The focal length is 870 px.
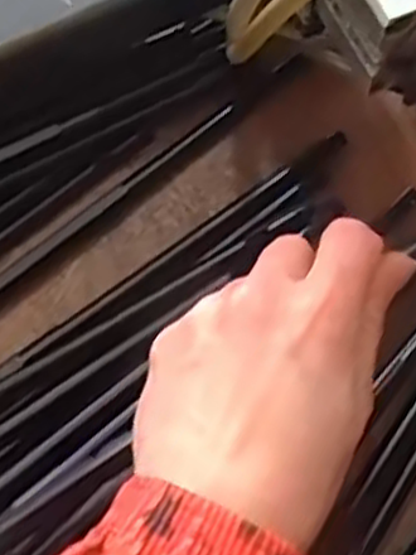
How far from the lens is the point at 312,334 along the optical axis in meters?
0.279

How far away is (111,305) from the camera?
1.262 feet

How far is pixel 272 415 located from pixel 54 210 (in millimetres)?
180

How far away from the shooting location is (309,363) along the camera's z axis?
27.7cm

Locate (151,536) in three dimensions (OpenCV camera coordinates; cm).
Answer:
(-1.5, 7.1, 26.0)

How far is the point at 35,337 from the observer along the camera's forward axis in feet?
1.318

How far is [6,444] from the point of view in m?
0.373

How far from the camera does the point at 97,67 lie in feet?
1.334

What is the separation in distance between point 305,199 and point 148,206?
0.244 feet

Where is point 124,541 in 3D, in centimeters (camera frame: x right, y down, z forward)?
(-2.2, 7.2, 26.1)

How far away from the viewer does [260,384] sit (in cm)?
27.4

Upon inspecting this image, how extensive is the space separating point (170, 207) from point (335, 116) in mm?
89

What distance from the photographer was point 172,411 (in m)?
0.284

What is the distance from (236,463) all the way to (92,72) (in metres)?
0.214

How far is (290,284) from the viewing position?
0.292 meters

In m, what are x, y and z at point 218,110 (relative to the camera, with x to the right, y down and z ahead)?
(0.005, -0.078, 0.400)
